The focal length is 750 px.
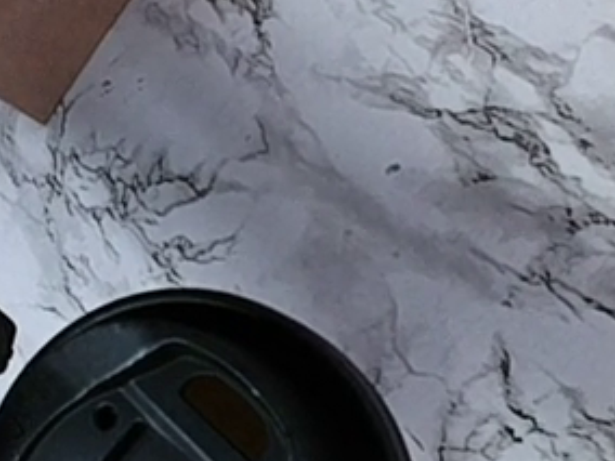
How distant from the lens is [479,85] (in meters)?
0.258

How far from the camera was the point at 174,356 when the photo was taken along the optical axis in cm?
12.3

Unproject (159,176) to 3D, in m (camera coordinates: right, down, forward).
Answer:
(-0.060, -0.022, 0.297)

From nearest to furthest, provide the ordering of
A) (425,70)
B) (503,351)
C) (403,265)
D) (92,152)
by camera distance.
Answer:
(503,351) < (403,265) < (425,70) < (92,152)

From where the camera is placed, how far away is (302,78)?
28.7 centimetres

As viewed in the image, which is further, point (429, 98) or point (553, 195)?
point (429, 98)

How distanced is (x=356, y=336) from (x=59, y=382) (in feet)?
0.432

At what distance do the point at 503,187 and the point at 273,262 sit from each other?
3.31 inches

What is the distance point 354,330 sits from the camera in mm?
245

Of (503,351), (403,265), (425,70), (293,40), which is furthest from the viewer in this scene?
(293,40)

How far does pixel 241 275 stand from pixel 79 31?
0.483ft

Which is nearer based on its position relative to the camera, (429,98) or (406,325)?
(406,325)

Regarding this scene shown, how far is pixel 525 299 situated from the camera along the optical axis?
0.227m

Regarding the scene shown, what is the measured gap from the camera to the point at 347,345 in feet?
0.801

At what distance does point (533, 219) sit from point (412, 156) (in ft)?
0.160

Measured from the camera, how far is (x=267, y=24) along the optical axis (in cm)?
30.2

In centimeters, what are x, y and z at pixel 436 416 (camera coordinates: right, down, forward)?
(4.0, 5.8, 22.6)

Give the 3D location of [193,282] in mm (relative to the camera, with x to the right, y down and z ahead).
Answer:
(-42, 19, 274)

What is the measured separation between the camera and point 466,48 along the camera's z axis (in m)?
0.264

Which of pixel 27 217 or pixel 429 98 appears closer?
pixel 429 98

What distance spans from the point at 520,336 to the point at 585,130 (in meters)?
0.073

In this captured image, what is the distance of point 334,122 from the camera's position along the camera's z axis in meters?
0.274
